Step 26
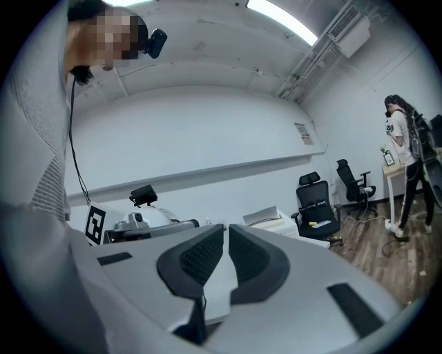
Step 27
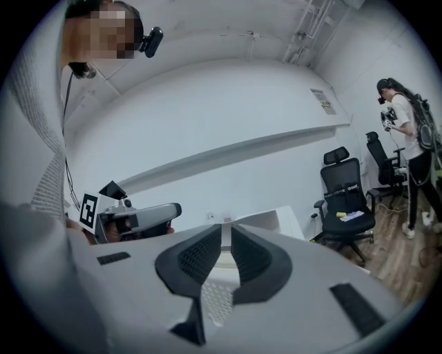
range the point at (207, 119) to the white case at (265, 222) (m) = 1.1
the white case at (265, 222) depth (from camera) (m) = 0.2
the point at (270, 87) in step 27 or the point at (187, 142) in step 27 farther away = point at (270, 87) in step 27
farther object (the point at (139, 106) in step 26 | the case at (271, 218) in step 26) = point at (139, 106) in step 26
